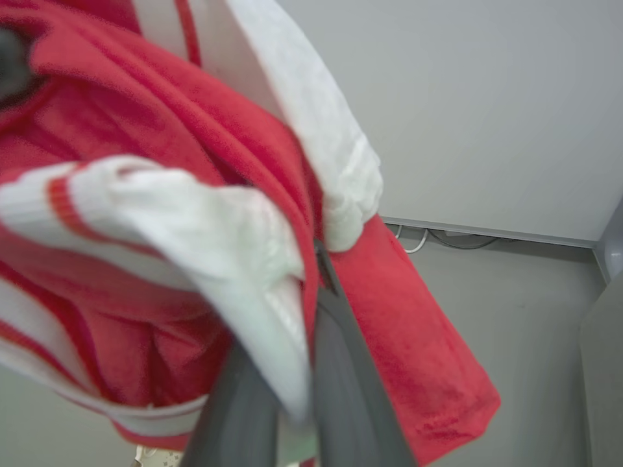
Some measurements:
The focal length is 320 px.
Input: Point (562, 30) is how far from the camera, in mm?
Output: 439mm
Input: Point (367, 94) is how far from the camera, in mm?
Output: 590mm
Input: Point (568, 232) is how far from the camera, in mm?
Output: 642mm
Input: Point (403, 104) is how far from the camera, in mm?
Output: 582mm
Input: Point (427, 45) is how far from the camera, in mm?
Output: 507mm
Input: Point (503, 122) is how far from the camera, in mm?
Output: 547mm
